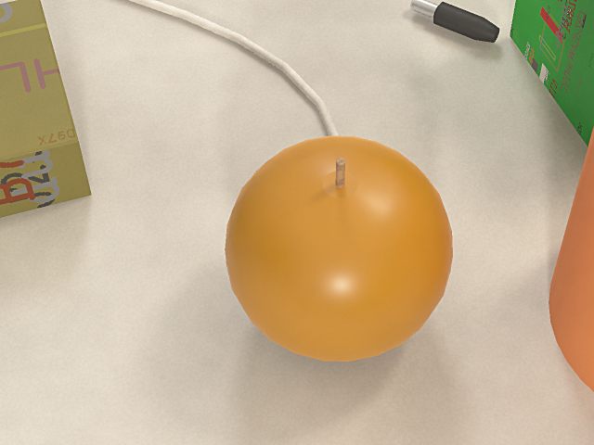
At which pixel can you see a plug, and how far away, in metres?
(458, 19), 0.460 metres

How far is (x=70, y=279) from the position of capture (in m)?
0.403

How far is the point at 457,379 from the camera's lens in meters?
0.379

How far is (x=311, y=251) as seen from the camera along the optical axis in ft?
1.112

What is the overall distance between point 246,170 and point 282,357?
75 mm

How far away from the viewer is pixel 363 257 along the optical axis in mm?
338

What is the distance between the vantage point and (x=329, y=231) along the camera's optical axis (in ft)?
1.112

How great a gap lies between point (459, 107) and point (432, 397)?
0.118m

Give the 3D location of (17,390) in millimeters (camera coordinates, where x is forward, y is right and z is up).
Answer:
(379, -85, -51)

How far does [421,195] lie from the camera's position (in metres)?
0.353

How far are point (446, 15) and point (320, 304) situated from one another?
6.42 inches

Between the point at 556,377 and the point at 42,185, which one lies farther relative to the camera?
the point at 42,185

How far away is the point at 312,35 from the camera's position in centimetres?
46.7

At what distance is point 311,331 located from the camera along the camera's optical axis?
348 millimetres

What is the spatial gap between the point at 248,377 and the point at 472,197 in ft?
0.333

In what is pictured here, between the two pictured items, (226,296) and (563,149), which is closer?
(226,296)

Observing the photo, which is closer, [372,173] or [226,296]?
[372,173]

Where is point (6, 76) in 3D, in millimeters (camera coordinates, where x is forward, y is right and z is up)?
(416, -97, 49)
